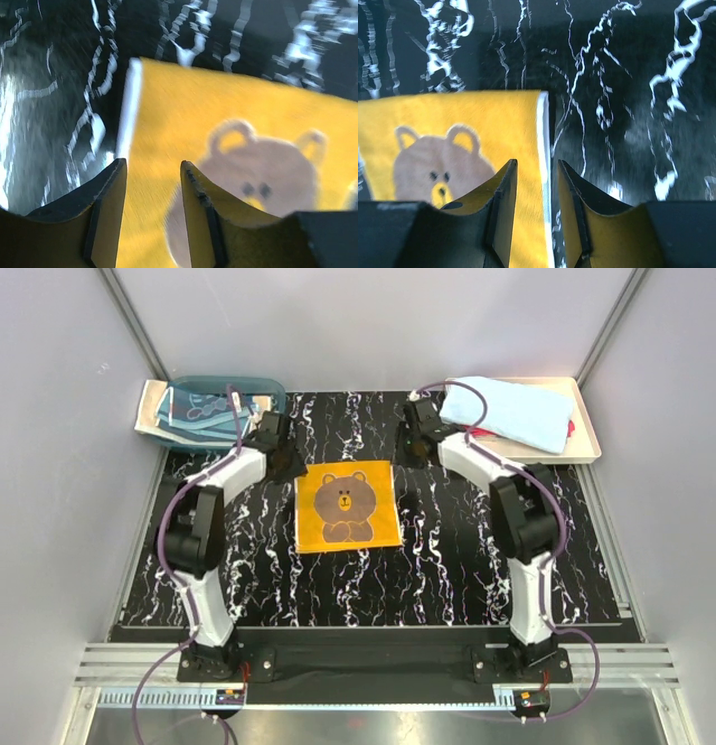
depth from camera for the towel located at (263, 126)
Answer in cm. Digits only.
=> 21
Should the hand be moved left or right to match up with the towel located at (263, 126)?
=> right
